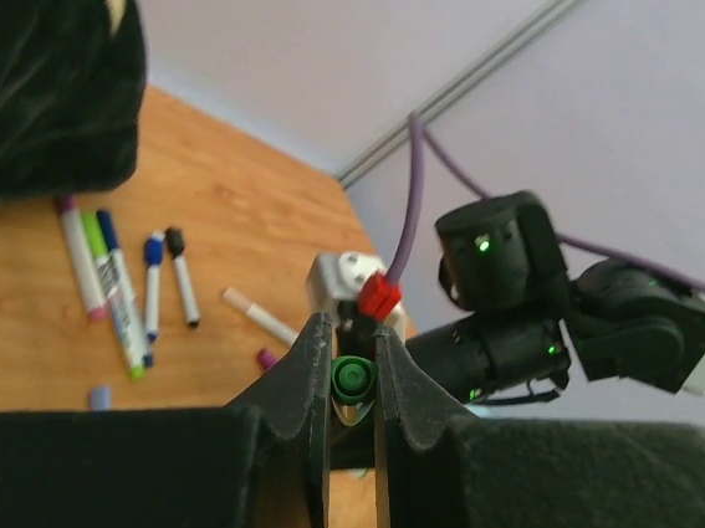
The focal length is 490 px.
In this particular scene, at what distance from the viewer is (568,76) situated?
0.818 metres

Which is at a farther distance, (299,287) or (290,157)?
(290,157)

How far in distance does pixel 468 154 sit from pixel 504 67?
0.550 feet

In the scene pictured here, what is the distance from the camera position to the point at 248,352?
45.7cm

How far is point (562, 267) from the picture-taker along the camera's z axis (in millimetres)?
296

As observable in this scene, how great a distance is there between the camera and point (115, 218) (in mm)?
421

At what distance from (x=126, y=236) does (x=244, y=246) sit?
157 mm

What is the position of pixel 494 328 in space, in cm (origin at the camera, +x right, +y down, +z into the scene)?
(9.2, 4.2, 31.4)

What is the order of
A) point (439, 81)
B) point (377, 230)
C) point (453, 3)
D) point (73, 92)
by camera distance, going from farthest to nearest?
point (377, 230)
point (439, 81)
point (453, 3)
point (73, 92)

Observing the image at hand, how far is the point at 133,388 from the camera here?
340 millimetres

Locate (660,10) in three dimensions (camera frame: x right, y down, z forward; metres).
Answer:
(0.487, -0.401, 0.759)

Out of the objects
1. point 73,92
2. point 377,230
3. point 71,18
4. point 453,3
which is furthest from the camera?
point 377,230

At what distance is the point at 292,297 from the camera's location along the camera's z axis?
1.901 feet

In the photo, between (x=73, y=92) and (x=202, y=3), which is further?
(x=202, y=3)

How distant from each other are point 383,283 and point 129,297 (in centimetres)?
21.8

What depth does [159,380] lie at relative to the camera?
360 millimetres

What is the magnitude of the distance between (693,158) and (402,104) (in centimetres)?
47.7

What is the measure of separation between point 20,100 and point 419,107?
0.774 m

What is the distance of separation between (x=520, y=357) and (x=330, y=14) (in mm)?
550

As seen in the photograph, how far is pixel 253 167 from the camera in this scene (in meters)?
0.699

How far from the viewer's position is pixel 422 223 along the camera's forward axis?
3.007 feet

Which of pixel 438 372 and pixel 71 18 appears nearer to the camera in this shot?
pixel 71 18

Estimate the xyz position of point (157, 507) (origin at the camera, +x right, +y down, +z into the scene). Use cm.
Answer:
(-1.2, 1.6, 3.1)
